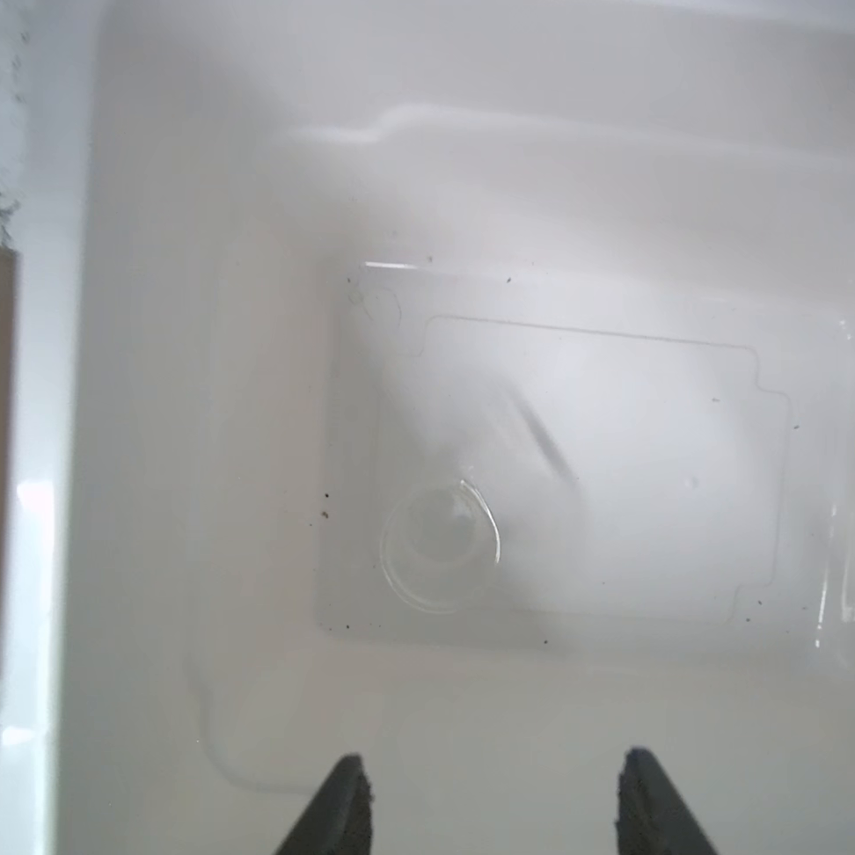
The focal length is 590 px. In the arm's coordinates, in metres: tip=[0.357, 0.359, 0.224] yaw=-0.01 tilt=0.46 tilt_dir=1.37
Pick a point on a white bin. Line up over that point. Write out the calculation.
White bin: at (835, 298)
Where the gripper would land: (440, 552)
Error right in the picture: about 0.206 m
Error up in the picture: about 0.124 m
Picture right, in the arm's axes = (cos(yaw), sin(yaw)) = (cos(-0.01), sin(-0.01)) = (1.000, -0.010)
Picture up, in the arm's axes = (-sin(yaw), cos(yaw)) = (0.010, 1.000)
Move = error right * picture right + error up * picture up = 0.206 * (1.000, -0.010) + 0.124 * (0.010, 1.000) = (0.207, 0.122) m
Target = tip + move = (0.357, 0.359) + (0.207, 0.122) = (0.564, 0.481) m
Length of the move = sqrt(0.207^2 + 0.122^2) = 0.240 m
Lined up already (within 0.02 m)? 0.240 >= 0.02, so no
